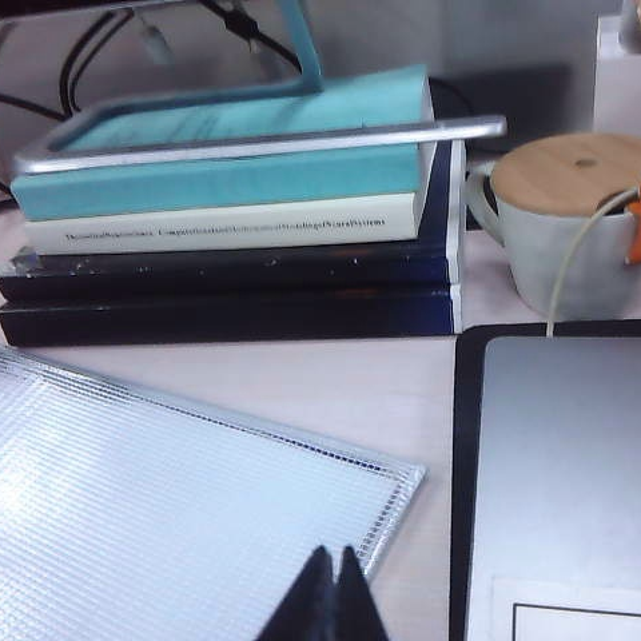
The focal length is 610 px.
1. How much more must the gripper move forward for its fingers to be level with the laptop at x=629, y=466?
10.8 cm.
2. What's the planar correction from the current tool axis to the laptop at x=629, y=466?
9.5 cm to the right / 8.7 cm down.
